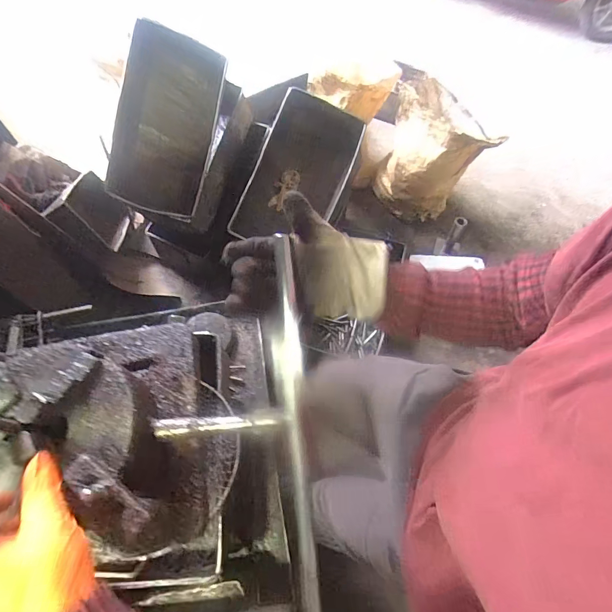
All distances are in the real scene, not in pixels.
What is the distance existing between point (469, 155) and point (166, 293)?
1.413 meters

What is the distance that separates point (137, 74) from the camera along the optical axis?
140.5 cm

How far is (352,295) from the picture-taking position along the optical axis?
0.483 metres

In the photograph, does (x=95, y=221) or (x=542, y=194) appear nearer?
(x=95, y=221)

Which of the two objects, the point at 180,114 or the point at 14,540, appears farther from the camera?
the point at 180,114

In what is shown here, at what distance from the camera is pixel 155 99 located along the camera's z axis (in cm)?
146.9

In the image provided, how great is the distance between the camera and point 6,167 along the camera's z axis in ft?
5.039

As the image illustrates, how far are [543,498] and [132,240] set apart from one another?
1913mm

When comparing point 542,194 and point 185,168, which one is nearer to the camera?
point 185,168

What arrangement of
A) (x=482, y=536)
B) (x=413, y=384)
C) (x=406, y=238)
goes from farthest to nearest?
(x=406, y=238), (x=413, y=384), (x=482, y=536)

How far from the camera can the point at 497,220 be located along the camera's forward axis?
6.567 ft

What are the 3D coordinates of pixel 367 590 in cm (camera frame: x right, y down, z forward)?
(20.8, 95.9, 125.8)

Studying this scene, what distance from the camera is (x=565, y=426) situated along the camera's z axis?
0.274m

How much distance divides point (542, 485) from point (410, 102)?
155.2cm

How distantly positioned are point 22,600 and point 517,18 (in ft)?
9.540

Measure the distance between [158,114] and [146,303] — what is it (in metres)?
0.767

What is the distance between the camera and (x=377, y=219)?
2176 mm

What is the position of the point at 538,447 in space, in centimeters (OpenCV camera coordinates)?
(18.3, 11.2, 29.4)

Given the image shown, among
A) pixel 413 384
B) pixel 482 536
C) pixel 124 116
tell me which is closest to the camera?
pixel 482 536

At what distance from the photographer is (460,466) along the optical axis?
421 millimetres

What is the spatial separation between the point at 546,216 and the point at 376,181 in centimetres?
94.8

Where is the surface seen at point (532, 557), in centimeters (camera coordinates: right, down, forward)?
(15.9, 17.6, 26.1)

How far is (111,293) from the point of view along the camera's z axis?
1.501m
